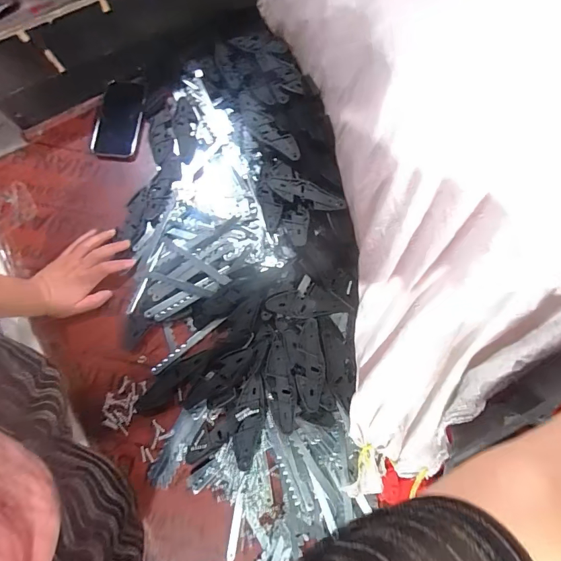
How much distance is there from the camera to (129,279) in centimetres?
63.3

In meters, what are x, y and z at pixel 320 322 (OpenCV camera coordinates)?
(0.062, 0.061, 0.561)

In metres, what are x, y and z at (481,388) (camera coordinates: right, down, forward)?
(0.246, 0.131, 0.446)

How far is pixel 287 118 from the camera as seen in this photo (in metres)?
0.60

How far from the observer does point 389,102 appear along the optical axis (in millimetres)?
453

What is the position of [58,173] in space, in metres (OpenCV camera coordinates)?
(-0.376, -0.185, 0.683)

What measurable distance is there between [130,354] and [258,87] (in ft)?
1.56

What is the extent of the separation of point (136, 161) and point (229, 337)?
1.137 ft

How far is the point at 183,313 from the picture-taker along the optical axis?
60.9cm

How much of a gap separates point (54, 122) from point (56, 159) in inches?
2.88

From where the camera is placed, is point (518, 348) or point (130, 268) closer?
point (518, 348)

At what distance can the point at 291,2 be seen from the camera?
0.55 meters

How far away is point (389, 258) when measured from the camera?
18.59 inches

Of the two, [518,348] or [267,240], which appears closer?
[518,348]

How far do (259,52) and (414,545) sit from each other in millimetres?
682

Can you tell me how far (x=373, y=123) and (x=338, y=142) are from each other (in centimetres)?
7.9

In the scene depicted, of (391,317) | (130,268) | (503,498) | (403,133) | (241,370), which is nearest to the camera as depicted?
(503,498)

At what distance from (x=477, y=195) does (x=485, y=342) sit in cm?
18.8

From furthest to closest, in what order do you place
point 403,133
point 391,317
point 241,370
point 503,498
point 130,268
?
point 130,268 > point 241,370 > point 391,317 > point 403,133 > point 503,498

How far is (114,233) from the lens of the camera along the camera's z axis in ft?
2.08

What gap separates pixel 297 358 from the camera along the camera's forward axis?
1.817 feet

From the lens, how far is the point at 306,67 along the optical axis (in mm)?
572
